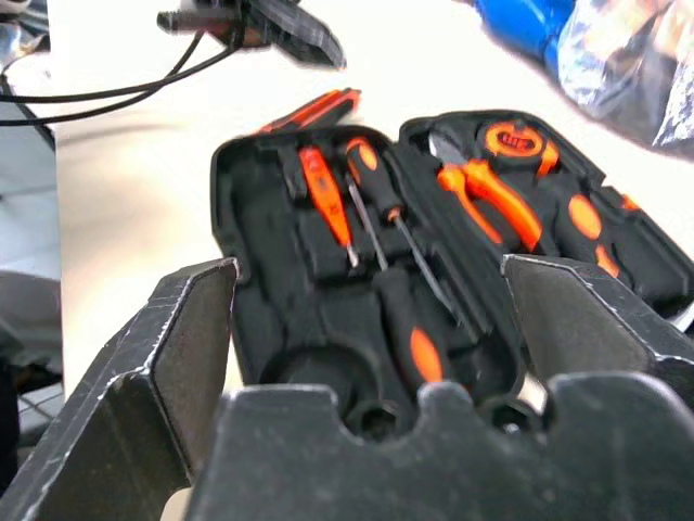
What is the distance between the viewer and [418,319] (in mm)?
238

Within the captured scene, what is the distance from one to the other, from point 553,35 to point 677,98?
145 millimetres

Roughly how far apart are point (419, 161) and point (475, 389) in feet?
0.59

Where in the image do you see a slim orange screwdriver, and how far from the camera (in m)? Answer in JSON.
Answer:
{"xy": [325, 197], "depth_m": 0.297}

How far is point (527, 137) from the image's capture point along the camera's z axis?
35.5 centimetres

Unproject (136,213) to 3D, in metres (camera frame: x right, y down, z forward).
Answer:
(-0.147, -0.032, 0.304)

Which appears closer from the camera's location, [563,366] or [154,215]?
[563,366]

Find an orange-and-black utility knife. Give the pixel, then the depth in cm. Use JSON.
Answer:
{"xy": [315, 109], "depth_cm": 39.4}

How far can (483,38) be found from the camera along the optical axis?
57.9cm

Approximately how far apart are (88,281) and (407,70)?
1.308ft

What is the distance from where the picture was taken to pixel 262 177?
0.32 meters

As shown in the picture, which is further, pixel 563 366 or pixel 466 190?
pixel 466 190

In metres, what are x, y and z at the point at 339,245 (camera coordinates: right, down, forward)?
(-0.001, -0.008, 0.274)

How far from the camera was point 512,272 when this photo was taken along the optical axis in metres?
0.10

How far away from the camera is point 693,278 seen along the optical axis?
0.875ft

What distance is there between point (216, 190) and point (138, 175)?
0.09 m

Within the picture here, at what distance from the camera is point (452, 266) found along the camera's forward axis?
26.3 centimetres

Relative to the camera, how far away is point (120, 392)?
5.5cm

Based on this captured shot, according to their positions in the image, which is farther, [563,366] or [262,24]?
[262,24]
